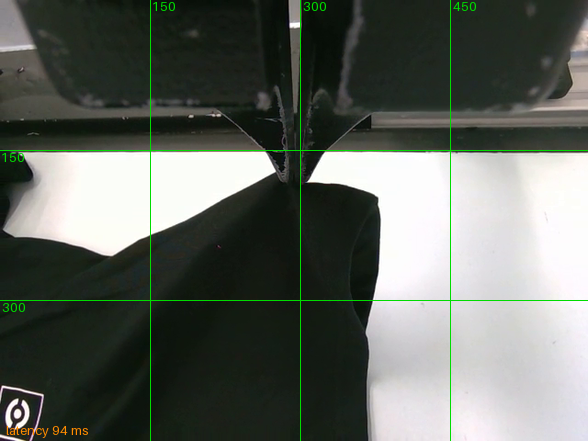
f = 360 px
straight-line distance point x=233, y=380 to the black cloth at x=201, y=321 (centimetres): 4.8
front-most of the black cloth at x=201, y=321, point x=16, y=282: black cloth at x=201, y=321
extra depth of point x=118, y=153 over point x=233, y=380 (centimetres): 12.3
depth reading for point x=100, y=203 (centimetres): 33.3
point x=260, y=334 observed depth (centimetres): 24.6
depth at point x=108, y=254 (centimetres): 30.5
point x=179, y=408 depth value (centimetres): 23.4
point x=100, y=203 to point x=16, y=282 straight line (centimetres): 9.3
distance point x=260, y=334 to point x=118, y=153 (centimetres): 23.7
